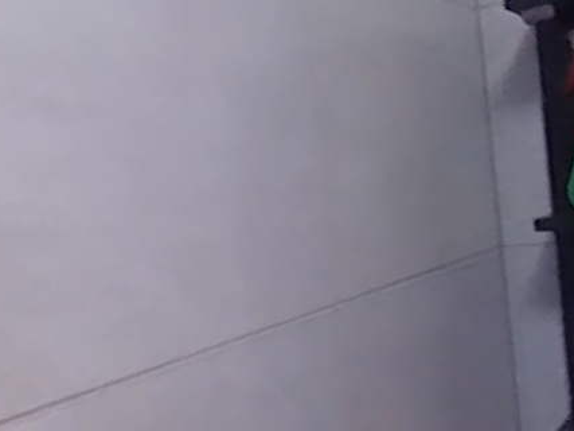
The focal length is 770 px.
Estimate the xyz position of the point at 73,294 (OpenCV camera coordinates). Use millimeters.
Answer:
(-119, 44, 436)

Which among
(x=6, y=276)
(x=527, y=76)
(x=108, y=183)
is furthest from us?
(x=527, y=76)

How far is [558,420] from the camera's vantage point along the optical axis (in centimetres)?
93.6

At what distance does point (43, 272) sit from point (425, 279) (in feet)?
1.535

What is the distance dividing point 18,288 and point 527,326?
665 mm

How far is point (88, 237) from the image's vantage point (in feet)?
1.485

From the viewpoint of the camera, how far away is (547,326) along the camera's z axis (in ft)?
2.966

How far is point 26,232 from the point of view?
415 mm

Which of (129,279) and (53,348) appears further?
(129,279)

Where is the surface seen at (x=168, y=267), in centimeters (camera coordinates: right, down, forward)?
(-7.6, 3.3, 50.0)

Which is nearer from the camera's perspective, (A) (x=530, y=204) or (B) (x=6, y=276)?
(B) (x=6, y=276)

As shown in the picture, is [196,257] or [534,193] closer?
[196,257]

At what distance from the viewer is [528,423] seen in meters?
0.936

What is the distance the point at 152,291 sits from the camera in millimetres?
484

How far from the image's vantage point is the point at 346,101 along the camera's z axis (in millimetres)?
991

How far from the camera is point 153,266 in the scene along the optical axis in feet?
1.607

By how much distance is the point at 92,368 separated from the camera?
439mm

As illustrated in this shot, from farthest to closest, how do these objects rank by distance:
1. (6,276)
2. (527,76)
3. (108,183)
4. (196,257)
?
(527,76) → (196,257) → (108,183) → (6,276)

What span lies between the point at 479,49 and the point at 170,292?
593 mm

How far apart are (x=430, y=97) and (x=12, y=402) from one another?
27.45 inches

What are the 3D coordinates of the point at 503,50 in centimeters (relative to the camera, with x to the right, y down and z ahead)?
(25.8, -19.7, 90.7)

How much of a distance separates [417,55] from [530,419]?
0.465 metres

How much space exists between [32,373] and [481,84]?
2.293 feet
